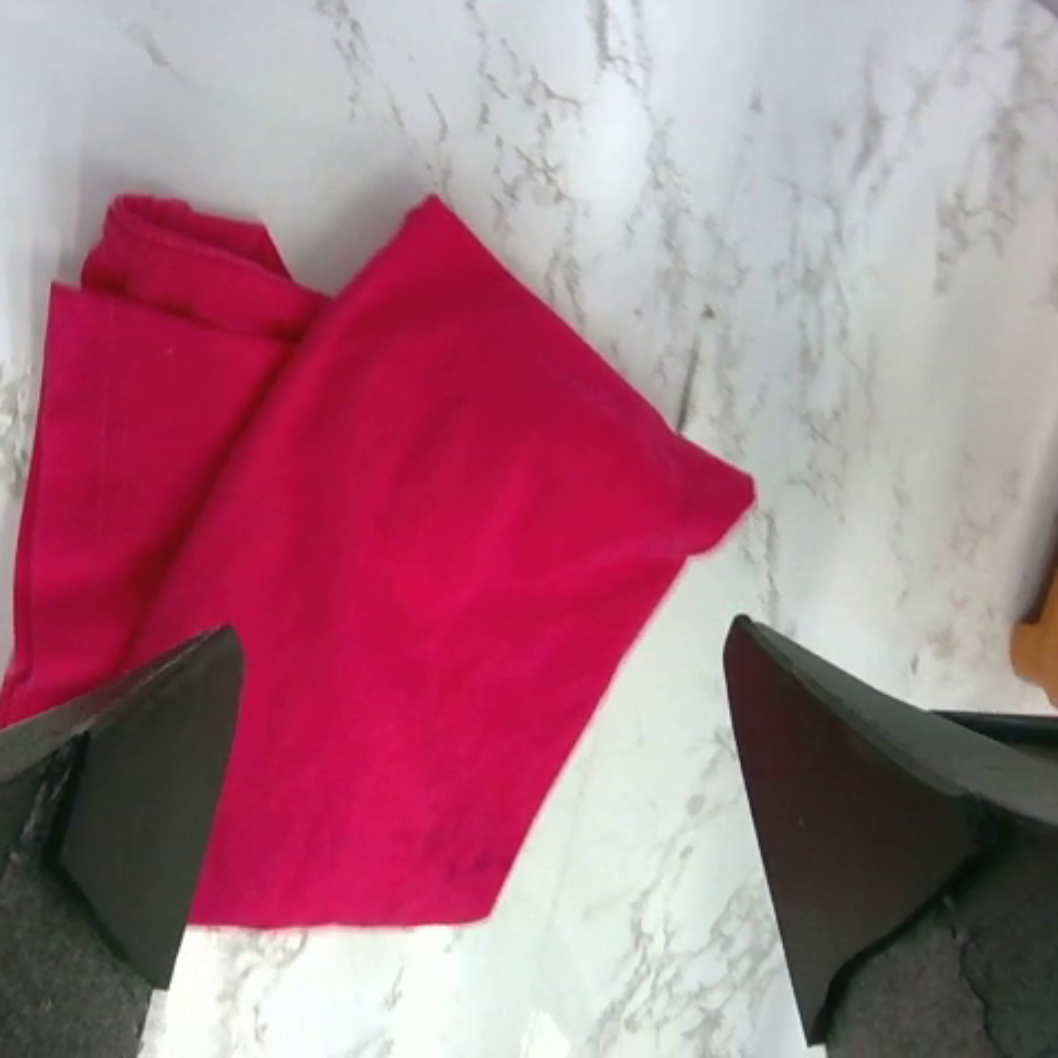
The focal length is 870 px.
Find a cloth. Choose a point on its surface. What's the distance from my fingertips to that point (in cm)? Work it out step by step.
Where the fingertips would meet: pixel (478, 640), depth ≈ 14.9 cm
Cloth: pixel (395, 479), depth ≈ 27.8 cm
Forward = object depth − fingertip depth = 27.8 − 14.9 = 12.9 cm
Right of the fingertips ≈ -2.8 cm
Down from the fingertips ≈ -3.6 cm
Total distance = √(forward² + right² + down²) = √(12.9² + (-2.8)² + (-3.6)²) = 13.7 cm
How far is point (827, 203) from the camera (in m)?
0.375
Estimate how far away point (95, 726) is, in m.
0.095
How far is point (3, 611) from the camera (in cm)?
26.4
